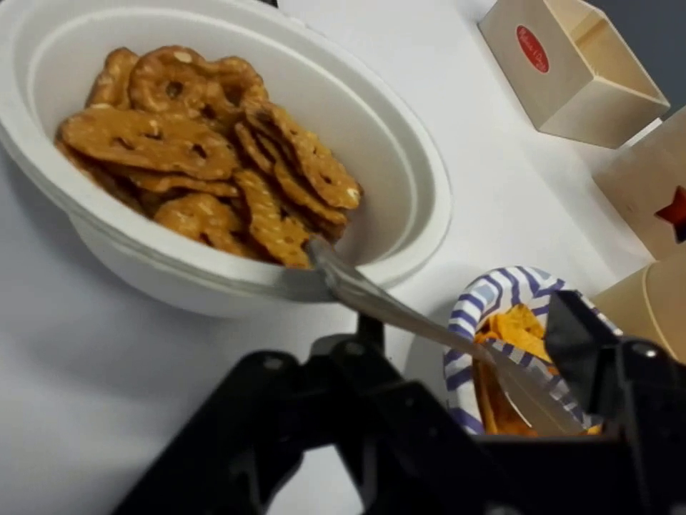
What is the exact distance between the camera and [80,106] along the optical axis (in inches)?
7.40

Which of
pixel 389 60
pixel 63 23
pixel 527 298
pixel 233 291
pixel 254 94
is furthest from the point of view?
pixel 389 60

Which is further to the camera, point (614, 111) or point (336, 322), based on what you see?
point (614, 111)

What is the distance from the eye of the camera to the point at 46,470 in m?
0.16

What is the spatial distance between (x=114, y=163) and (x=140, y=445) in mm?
90

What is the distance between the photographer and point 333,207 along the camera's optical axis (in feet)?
0.68

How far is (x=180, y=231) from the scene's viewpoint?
0.560ft

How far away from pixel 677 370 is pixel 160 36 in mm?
195

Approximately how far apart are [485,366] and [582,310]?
0.254 feet

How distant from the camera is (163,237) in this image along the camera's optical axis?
0.13 meters

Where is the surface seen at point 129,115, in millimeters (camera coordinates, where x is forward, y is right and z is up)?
(184, -73, 49)

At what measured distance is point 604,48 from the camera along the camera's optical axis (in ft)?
1.70

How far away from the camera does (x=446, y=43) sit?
43.8 cm

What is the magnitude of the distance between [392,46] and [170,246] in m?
0.31

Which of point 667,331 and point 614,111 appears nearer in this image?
point 667,331

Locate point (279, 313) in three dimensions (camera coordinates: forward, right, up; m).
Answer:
(0.221, -0.026, -0.024)

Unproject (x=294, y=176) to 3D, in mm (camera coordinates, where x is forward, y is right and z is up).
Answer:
(204, -19, 31)

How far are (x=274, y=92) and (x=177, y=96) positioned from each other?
4.4cm

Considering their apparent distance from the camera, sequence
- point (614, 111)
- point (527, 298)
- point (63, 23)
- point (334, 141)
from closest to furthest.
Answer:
point (63, 23), point (334, 141), point (527, 298), point (614, 111)

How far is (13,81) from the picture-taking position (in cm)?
14.3

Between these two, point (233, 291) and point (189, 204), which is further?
point (189, 204)

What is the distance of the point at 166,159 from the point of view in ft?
0.60

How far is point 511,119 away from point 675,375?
1.151ft
